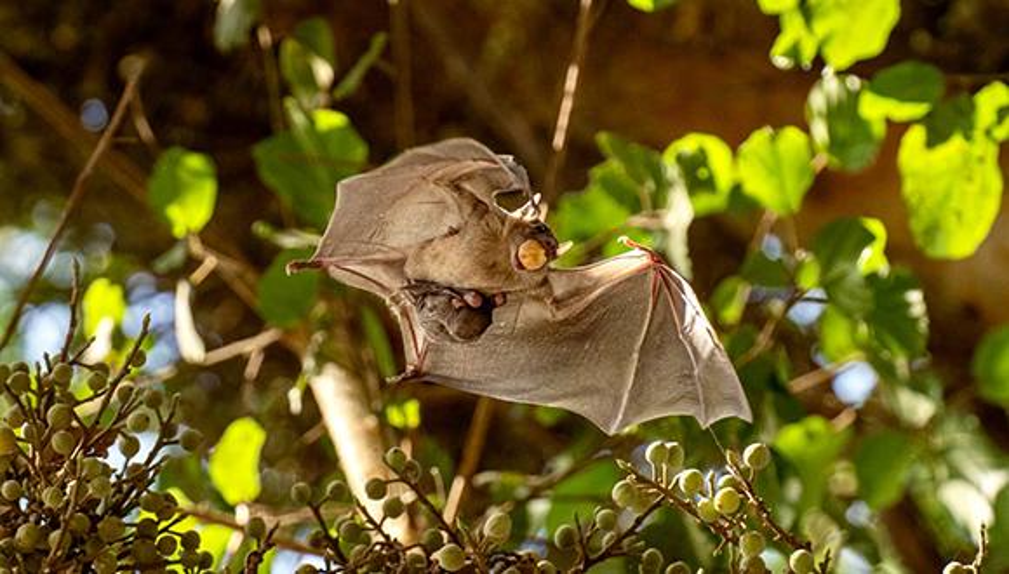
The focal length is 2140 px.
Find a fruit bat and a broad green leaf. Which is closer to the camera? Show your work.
Fruit bat: at (521, 296), depth ≈ 160.3 cm
Broad green leaf: at (950, 192), depth ≈ 183.0 cm
Compare the depths: 160.3 < 183.0
Closer: fruit bat
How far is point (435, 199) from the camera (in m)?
1.593
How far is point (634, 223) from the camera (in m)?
1.925
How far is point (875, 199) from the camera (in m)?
2.680
